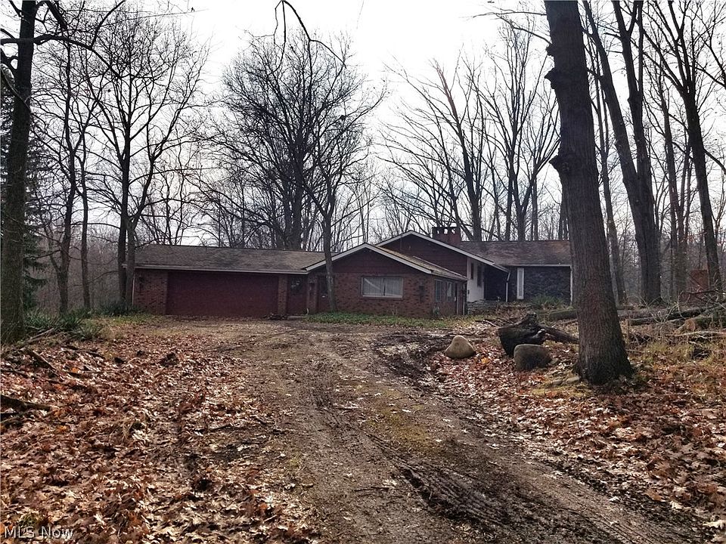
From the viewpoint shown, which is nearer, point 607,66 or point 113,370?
point 113,370

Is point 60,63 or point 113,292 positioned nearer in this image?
point 60,63

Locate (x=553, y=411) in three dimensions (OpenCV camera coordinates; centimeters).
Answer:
(269, 198, 710)

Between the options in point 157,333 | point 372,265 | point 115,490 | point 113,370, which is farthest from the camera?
point 372,265

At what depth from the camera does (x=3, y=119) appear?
1173cm

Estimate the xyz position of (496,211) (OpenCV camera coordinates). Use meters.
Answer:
(11.42, -5.14, 42.88)

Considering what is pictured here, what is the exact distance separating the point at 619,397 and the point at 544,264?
26550 mm

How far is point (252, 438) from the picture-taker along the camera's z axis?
6309 mm

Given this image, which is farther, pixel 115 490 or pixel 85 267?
pixel 85 267

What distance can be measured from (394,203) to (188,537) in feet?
133

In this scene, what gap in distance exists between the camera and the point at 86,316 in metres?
19.0

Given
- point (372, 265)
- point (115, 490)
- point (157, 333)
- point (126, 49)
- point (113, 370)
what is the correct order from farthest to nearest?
point (372, 265) > point (126, 49) > point (157, 333) > point (113, 370) > point (115, 490)

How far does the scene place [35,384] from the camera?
7.29m

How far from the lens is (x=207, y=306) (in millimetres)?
26250

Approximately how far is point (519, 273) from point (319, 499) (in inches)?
1209

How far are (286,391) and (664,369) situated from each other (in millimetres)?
6118

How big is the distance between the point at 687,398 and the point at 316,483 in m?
5.02

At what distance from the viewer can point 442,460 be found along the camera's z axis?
5547mm

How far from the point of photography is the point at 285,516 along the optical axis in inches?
170

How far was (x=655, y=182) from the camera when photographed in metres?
33.2

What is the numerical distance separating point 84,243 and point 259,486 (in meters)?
26.4

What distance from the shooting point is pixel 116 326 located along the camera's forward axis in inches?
637

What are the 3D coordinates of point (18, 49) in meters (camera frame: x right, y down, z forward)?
(-6.77, -4.37, 9.84)
